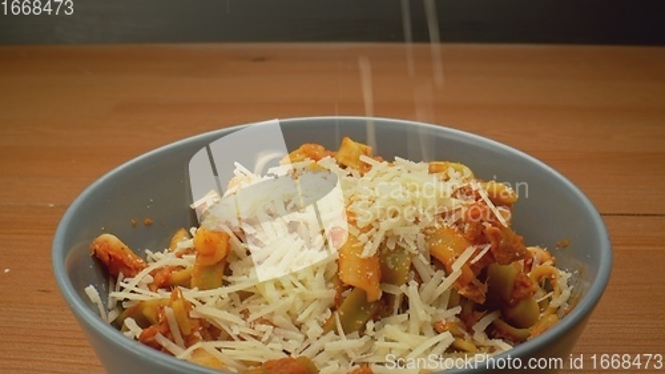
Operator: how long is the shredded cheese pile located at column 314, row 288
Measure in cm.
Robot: 13.6
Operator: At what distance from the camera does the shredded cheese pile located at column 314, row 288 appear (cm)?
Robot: 35.2
